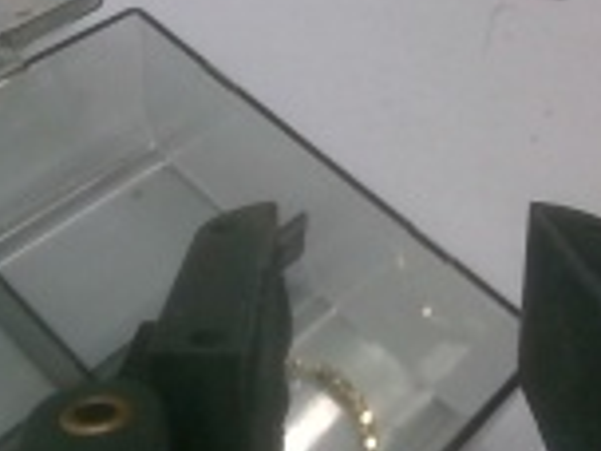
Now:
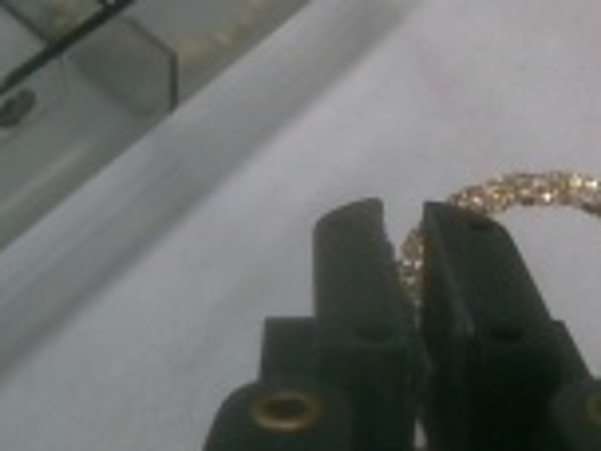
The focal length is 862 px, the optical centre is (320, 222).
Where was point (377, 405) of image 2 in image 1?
on the gripper
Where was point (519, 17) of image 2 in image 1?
out of view
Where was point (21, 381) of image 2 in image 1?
out of view
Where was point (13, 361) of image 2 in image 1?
out of view
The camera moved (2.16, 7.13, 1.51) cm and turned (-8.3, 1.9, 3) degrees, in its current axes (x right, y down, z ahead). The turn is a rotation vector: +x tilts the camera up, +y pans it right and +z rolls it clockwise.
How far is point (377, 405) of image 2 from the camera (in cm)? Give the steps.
Same point in image 1: it moves with the camera, so can't triangulate
Depth: about 7.9 cm
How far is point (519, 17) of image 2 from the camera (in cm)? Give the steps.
Same point in image 1: out of view, so can't triangulate
Depth: about 18.8 cm
